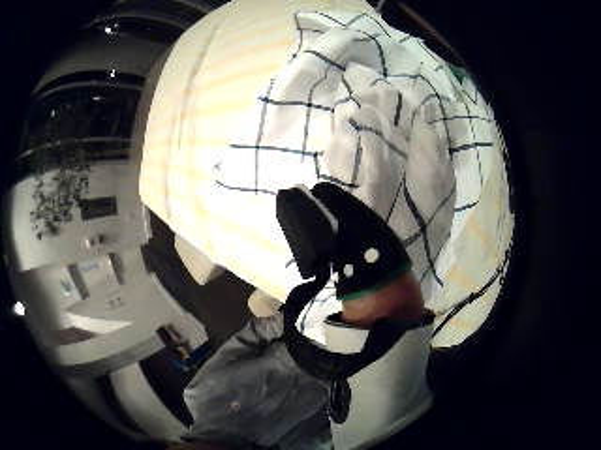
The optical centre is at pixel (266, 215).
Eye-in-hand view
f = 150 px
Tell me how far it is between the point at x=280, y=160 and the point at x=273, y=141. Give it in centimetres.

2.6cm

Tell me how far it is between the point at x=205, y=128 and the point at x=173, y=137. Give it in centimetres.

15.0cm

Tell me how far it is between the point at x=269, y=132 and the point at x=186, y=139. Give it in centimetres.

22.6cm

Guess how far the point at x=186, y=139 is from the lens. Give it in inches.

10.9in

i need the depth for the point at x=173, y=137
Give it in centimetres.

31.1cm

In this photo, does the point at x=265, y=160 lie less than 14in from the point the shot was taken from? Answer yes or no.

yes

